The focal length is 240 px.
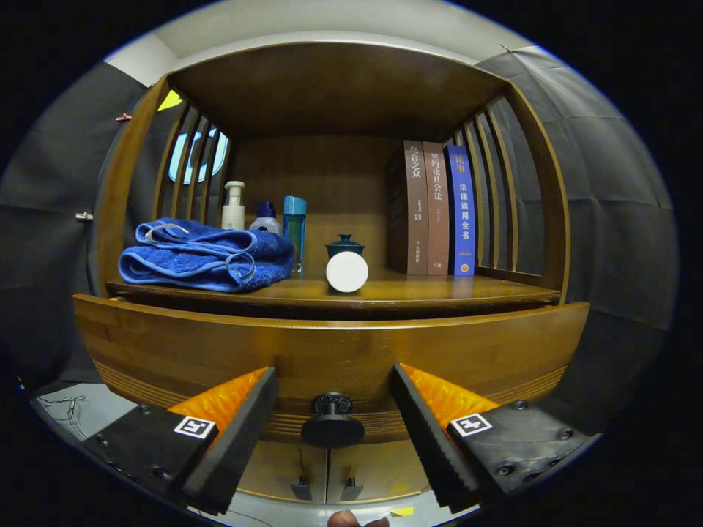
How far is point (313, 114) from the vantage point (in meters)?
0.404

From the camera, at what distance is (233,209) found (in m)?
0.375

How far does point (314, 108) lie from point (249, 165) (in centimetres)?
22.2

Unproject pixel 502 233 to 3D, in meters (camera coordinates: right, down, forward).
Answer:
(0.251, -0.059, 0.339)

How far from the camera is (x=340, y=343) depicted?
0.142m

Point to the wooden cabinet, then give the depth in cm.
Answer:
(329,95), 33.1 cm

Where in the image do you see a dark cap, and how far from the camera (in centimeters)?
(266, 217), 40.0 centimeters

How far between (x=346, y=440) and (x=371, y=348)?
70 millimetres

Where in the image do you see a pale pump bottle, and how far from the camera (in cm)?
(233,206), 37.7 cm

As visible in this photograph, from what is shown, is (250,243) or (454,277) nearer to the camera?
(250,243)

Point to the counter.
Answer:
(505, 291)

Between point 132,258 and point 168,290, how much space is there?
72 millimetres

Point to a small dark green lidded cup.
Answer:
[345, 247]

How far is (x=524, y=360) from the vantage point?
158 millimetres

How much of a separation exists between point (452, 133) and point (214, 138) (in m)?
0.530

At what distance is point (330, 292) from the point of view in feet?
0.687

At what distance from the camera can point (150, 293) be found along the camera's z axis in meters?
0.169

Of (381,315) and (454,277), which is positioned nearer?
(381,315)

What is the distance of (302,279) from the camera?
0.295 metres

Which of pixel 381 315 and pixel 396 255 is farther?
pixel 396 255

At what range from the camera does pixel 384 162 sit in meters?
0.519

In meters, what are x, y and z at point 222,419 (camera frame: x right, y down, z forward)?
(-0.054, 0.076, 0.070)

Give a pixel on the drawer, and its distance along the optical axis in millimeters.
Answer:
(154,344), 130 millimeters
